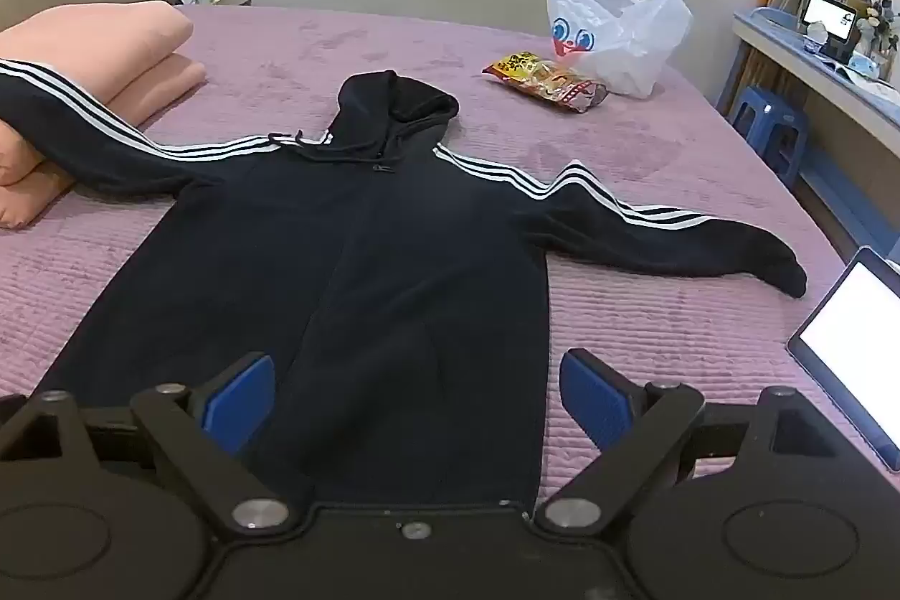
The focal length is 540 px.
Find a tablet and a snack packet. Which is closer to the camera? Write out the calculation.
Tablet: pixel (853, 344), depth ≈ 47.6 cm
Snack packet: pixel (526, 72), depth ≈ 115.8 cm
Comparison: 47.6 < 115.8
Answer: tablet
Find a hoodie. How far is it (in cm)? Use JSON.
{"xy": [371, 257], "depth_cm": 64.3}
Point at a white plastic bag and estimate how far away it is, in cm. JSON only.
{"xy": [618, 39], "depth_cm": 126.3}
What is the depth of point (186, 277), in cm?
57.6
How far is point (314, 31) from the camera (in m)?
1.491
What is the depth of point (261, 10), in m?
1.673
